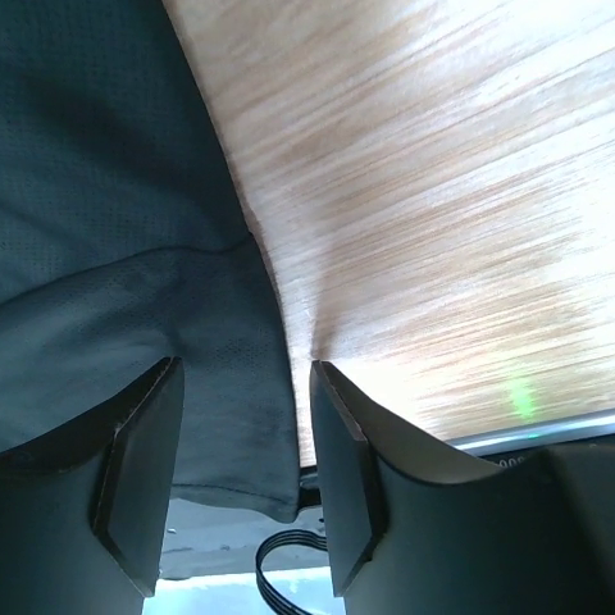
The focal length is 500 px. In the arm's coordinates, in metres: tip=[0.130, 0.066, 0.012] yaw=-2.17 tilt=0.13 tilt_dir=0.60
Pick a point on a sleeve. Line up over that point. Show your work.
Sleeve: at (226, 320)
Going straight down, the gripper lands at: (244, 365)
Error right in the picture ≈ -0.004 m
Error up in the picture ≈ 0.019 m
Picture right, in the arm's axes = (cos(yaw), sin(yaw)) = (cos(-2.17), sin(-2.17)) = (-0.564, -0.826)
Picture up, in the arm's axes = (-sin(yaw), cos(yaw)) = (0.826, -0.564)
Move = error right · picture right + error up · picture up = -0.004 · (-0.564, -0.826) + 0.019 · (0.826, -0.564) = (0.018, -0.007) m
Target = tip + move = (0.130, 0.066) + (0.018, -0.007) = (0.148, 0.059) m
Distance to move = √(0.018² + (-0.007)²) = 0.019 m
Already lined up (within 0.02 m)? 0.019 < 0.02, so yes
